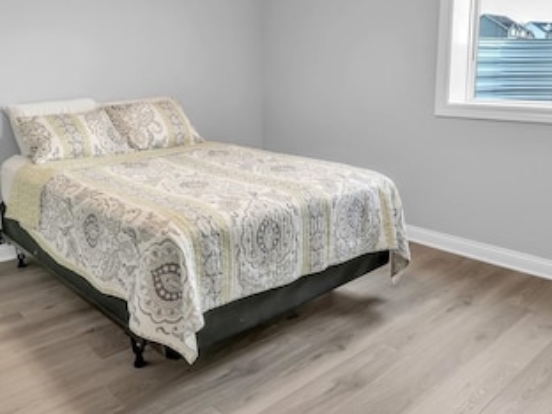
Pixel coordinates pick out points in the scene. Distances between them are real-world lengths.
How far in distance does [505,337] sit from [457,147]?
1.32m

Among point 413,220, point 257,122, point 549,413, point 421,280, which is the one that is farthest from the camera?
point 257,122

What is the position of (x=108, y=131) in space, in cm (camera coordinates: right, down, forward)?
(-106, -48, 322)

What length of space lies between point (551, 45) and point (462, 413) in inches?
86.0

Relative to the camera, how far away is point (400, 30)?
357cm

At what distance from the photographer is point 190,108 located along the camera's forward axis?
13.5 ft

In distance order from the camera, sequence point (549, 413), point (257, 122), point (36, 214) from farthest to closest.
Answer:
point (257, 122), point (36, 214), point (549, 413)

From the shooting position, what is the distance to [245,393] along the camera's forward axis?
2112 mm

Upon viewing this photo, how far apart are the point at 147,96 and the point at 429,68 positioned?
1.98 metres

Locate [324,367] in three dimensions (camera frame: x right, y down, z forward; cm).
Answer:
(19, 65, 230)

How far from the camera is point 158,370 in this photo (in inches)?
86.8

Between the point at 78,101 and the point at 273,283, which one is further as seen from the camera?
the point at 78,101

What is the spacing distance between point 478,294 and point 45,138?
8.34ft

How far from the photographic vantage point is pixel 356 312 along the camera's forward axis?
2.79 meters

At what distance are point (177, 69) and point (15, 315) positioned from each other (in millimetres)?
2165

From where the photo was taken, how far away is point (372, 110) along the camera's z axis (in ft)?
12.7

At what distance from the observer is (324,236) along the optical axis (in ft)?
8.08

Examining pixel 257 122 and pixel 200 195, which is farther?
pixel 257 122

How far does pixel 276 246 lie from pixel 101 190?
2.77 feet

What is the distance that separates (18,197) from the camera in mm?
2836

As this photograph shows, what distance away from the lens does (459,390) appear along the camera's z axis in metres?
2.19

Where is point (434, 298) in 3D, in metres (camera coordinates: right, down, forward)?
(0.82, 0.46, 2.96)

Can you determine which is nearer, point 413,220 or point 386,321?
point 386,321
